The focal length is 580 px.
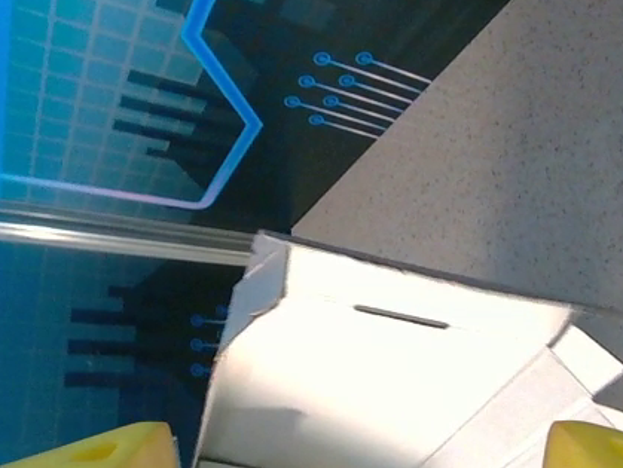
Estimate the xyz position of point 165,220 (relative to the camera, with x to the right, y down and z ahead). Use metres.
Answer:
(-0.213, -0.020, 0.871)

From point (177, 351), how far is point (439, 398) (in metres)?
0.622

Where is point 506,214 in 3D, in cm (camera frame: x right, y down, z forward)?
(17.0, -1.7, 49.8)

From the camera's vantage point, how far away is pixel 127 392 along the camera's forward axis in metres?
0.788

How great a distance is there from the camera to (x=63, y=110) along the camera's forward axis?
0.643 metres

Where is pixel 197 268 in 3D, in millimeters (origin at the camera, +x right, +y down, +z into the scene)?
(-175, 53, 910)

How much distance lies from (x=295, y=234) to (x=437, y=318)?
690mm

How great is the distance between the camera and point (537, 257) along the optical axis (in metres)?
0.460

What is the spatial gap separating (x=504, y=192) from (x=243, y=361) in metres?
0.334

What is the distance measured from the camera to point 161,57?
0.581 m

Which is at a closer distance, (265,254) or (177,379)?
(265,254)

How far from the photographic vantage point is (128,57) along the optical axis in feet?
1.899

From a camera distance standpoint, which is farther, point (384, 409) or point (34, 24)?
point (34, 24)

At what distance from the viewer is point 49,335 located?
30.56 inches

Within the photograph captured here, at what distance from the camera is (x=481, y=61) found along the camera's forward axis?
0.554 m

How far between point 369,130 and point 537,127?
256 millimetres

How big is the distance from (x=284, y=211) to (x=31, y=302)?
1.180ft

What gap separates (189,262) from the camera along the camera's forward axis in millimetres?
906

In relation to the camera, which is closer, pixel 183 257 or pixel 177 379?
pixel 177 379

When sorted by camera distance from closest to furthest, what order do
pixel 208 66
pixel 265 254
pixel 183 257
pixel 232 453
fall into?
1. pixel 265 254
2. pixel 232 453
3. pixel 208 66
4. pixel 183 257

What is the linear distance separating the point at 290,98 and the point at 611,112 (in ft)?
1.124

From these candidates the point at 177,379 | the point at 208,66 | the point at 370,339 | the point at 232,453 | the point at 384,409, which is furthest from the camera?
the point at 177,379

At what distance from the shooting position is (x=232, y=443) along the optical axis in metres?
0.314
